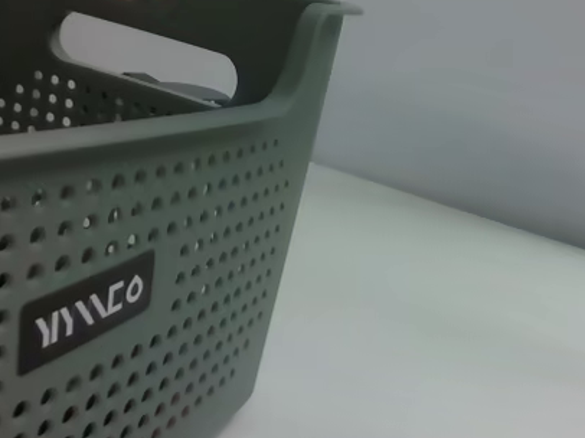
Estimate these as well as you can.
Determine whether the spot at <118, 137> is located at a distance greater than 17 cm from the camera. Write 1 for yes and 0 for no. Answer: 1
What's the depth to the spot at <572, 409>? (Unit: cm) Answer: Approx. 49.2 cm
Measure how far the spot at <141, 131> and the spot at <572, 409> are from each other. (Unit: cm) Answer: Approx. 34.4 cm
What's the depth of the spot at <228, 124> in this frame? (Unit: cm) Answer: Approx. 28.1 cm
